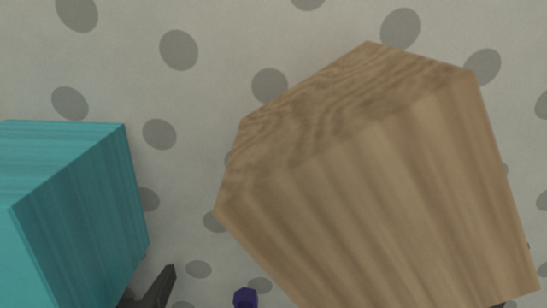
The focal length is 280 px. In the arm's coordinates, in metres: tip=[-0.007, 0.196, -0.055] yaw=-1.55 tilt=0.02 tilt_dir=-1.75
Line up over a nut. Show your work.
Nut: pixel (245, 295)
Where the gripper would land: (256, 253)
Error right in the picture ≈ -0.006 m
Error up in the picture ≈ -0.026 m
Picture right, in the arm's axes = (cos(yaw), sin(yaw)) = (cos(-1.55), sin(-1.55)) = (0.021, -1.000)
Picture up, in the arm's axes = (-sin(yaw), cos(yaw)) = (1.000, 0.021)
Move = error right · picture right + error up · picture up = -0.006 · (0.021, -1.000) + (-0.026) · (1.000, 0.021) = (-0.026, 0.005) m
Target = tip + move = (-0.007, 0.196) + (-0.026, 0.005) = (-0.033, 0.201) m
Length of the move = √((-0.026)² + 0.005²) = 0.026 m
Lined up already (within 0.02 m)? 0.026 ≥ 0.02, so no
